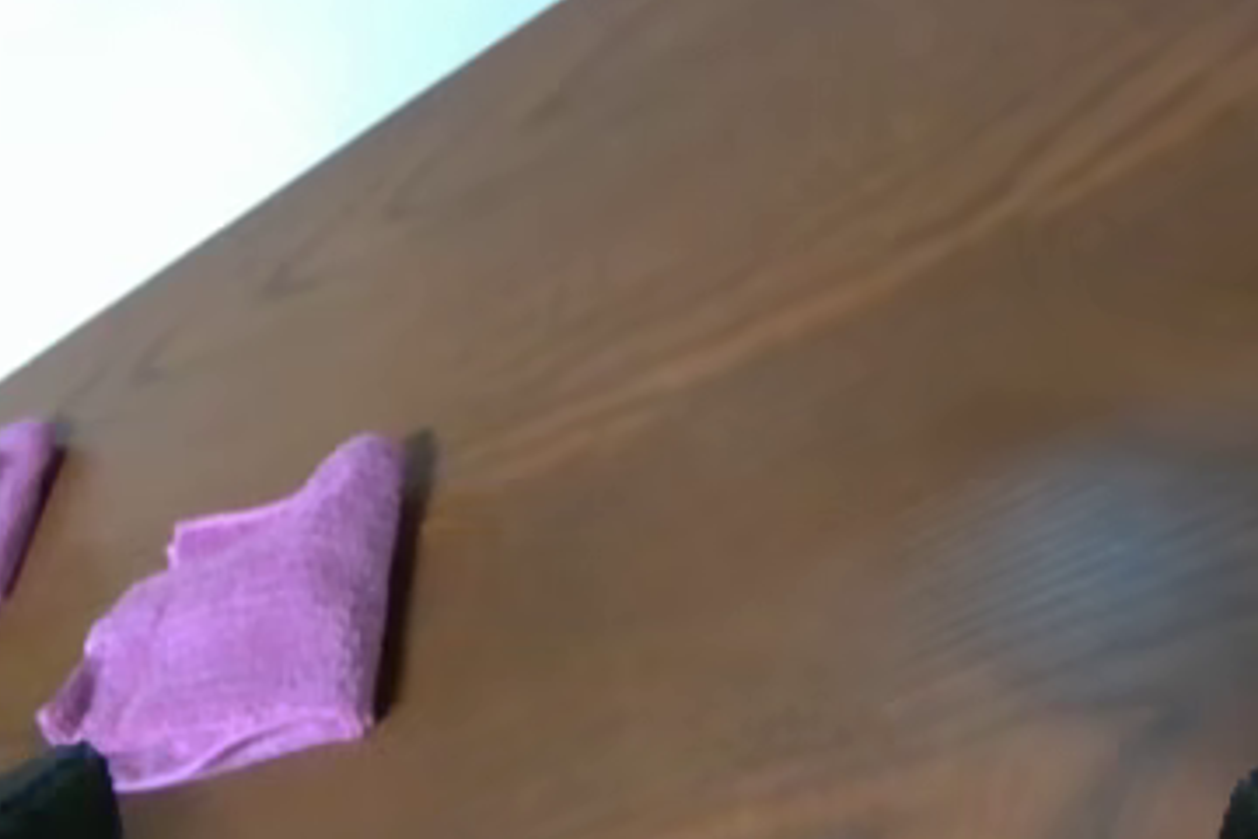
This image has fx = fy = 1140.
From the image, the width of the lilac cloth @ (x=225, y=679) is estimated at 15.3 cm.
